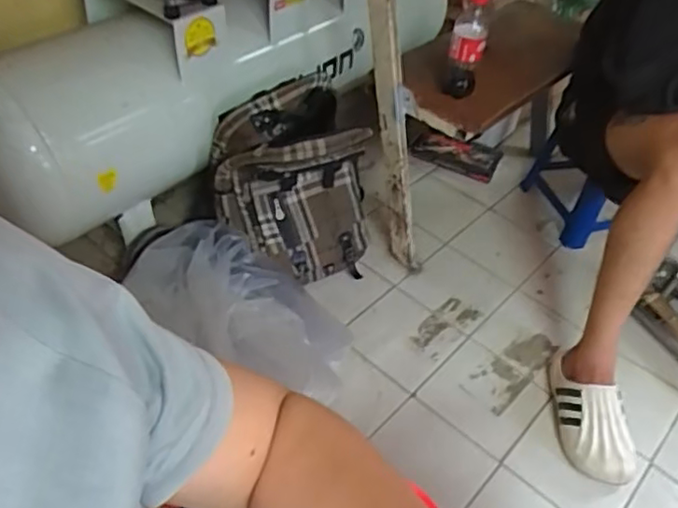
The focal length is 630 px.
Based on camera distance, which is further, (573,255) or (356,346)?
(573,255)

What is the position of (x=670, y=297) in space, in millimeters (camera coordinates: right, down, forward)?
(719, 94, 1363)

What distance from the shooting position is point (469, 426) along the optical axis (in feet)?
3.725

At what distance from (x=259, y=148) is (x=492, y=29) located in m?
0.527

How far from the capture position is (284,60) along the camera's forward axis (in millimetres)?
1188

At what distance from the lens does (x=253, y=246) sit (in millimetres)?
1202

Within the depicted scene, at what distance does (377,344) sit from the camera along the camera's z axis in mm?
1214

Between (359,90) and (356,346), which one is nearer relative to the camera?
(356,346)

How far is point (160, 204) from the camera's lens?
4.532 feet

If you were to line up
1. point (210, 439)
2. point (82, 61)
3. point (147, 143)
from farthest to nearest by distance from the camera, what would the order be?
point (147, 143) > point (82, 61) > point (210, 439)

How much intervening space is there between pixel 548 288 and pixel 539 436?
369 mm

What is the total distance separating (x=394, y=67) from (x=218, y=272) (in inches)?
18.58

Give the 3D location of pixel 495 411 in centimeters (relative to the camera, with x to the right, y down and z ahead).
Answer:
(28.9, 29.0, 115.8)

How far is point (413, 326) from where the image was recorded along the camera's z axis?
1.260 metres

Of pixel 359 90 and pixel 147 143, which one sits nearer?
pixel 147 143

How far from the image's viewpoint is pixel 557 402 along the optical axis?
45.41 inches

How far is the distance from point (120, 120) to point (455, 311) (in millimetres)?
742

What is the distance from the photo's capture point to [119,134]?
0.987 metres

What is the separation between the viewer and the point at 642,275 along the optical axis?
1.030 metres

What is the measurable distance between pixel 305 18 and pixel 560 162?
2.574ft

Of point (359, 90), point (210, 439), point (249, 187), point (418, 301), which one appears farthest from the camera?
point (359, 90)

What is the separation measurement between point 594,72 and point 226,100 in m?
0.683

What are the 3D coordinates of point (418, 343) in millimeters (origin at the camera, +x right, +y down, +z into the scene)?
(158, 177, 1243)
